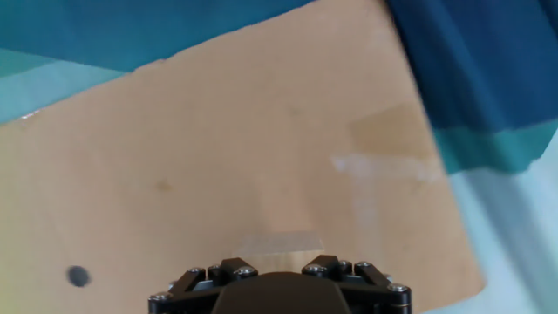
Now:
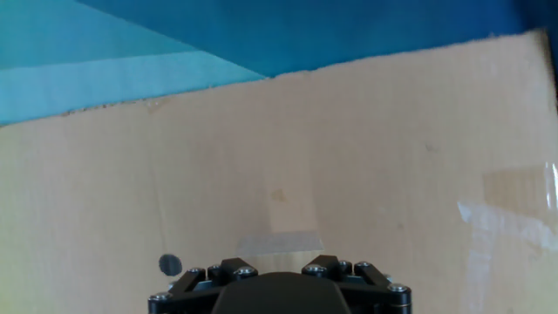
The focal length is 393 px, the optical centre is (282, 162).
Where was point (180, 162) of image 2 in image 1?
[63, 173]
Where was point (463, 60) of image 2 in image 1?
[306, 19]
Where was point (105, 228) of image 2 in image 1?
[7, 252]
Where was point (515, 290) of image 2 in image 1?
[405, 229]
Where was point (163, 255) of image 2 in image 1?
[69, 268]
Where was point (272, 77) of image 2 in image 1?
[131, 71]
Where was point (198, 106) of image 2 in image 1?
[67, 115]
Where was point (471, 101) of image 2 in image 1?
[322, 57]
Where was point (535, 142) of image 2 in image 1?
[390, 84]
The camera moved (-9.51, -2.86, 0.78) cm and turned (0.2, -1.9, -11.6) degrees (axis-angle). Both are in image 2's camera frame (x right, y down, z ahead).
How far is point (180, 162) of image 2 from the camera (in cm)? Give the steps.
In image 1: (63, 173)
Lens distortion: small
Without the rotation = (63, 173) rotated by (-0.2, 1.9, 11.6) degrees = (82, 132)
Disparity in x = 82 − 180 = -98 px
Pixels from centre = 82 − 282 = -200 px
Depth = (focal length × move right − pixels from centre × move ahead) ÷ disparity = (393 × (-9.51) − (-200) × 0.78) ÷ (-98) = (-3737.43 − (-156)) ÷ (-98) = -3581.43 ÷ (-98) = 36.5 cm
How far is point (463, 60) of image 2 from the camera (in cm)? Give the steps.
In image 1: (306, 19)
Lens distortion: small
Without the rotation = (306, 19) rotated by (-0.2, 1.9, 11.6) degrees = (347, 29)
Disparity in x = 347 − 463 = -116 px
Pixels from centre = 347 − 282 = 65 px
Depth = (focal length × move right − pixels from centre × move ahead) ÷ disparity = (393 × (-9.51) − 65 × 0.78) ÷ (-116) = (-3737.43 − 50.7) ÷ (-116) = -3788.13 ÷ (-116) = 32.7 cm
